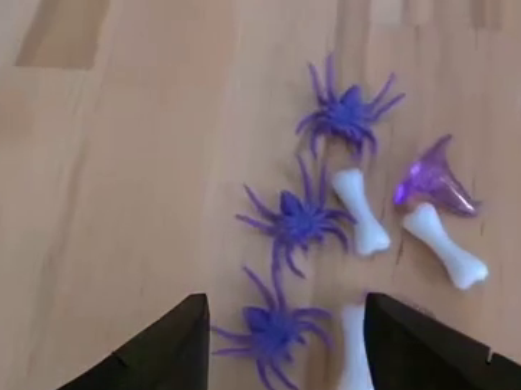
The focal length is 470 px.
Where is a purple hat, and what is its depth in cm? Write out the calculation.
Pixel: (435, 186)
Opposite edges: (435, 205), (445, 136)
Apparent size = sqrt((445 - 435)**2 + (205 - 136)**2) = 70 px
True size ~ 2.1 cm
Distance = focal length * true size / apparent size = 470 * 2.1 / 70 = 14.1 cm
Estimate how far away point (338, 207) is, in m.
0.134
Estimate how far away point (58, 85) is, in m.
0.163
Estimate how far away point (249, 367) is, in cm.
12.7
